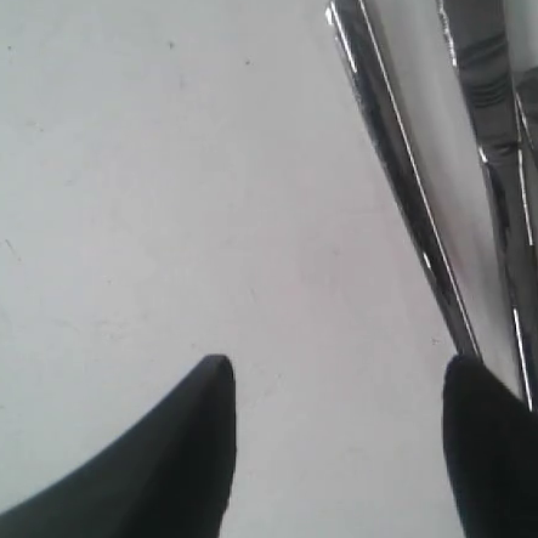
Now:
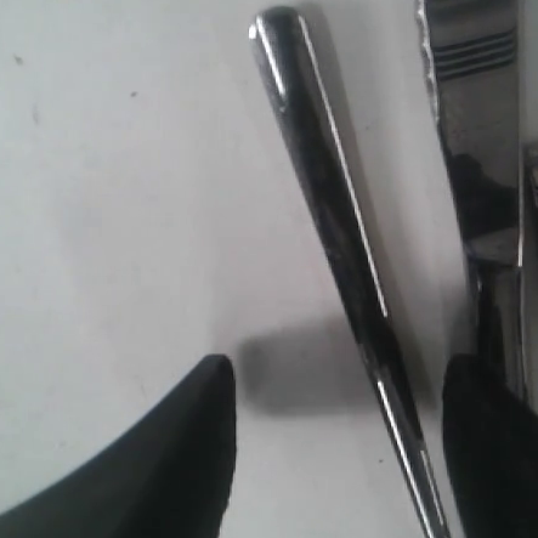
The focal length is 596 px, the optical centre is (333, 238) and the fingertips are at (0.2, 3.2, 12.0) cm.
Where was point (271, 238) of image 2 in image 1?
[342, 159]
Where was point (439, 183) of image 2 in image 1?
[458, 111]
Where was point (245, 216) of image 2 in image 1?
[323, 144]
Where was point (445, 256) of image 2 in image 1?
[466, 167]
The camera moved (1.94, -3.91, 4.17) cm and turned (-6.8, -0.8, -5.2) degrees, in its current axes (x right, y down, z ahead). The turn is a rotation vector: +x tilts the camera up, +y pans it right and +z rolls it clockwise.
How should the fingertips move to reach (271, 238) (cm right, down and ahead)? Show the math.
In image 1: (342, 159)
Lens distortion: small
Without the rotation = (342, 159) rotated by (6.8, 0.8, 5.2) degrees = (361, 87)
Disparity in y = 87 - 238 = -151 px
Pixels from centre = 87 - 238 = -151 px
Depth = (focal length * move down - pixels from centre * move ahead) / disparity = (596 * (-3.91) - (-151) * 4.17) / (-151) = (-2330.36 - (-629.67)) / (-151) = -1700.69 / (-151) = 11.3 cm
Right of the camera = (x - centre x) * depth / focal length = (271 - 333) * 11.3 / 596 = -1.2 cm
Down from the camera = (y - centre y) * depth / focal length = (238 - 238) * 11.3 / 596 = 0.0 cm
Offset = (right, down, depth) - fingertips = (-1.2, 0.0, 11.3) - (0.2, 3.2, 12.0) = (-1.4, -3.2, -0.7) cm
Between the fingers? no
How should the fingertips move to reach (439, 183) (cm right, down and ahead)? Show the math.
In image 1: (458, 111)
Lens distortion: small
Without the rotation = (458, 111) rotated by (6.8, 0.8, 5.2) degrees = (486, 47)
Disparity in y = 47 - 183 = -136 px
Pixels from centre = 47 - 238 = -191 px
Depth = (focal length * move down - pixels from centre * move ahead) / disparity = (596 * (-3.91) - (-191) * 4.17) / (-136) = (-2330.36 - (-796.47)) / (-136) = -1533.89 / (-136) = 11.3 cm
Right of the camera = (x - centre x) * depth / focal length = (439 - 333) * 11.3 / 596 = 2.0 cm
Down from the camera = (y - centre y) * depth / focal length = (183 - 238) * 11.3 / 596 = -1.0 cm
Offset = (right, down, depth) - fingertips = (2.0, -1.0, 11.3) - (0.2, 3.2, 12.0) = (1.8, -4.2, -0.7) cm
Between the fingers? no
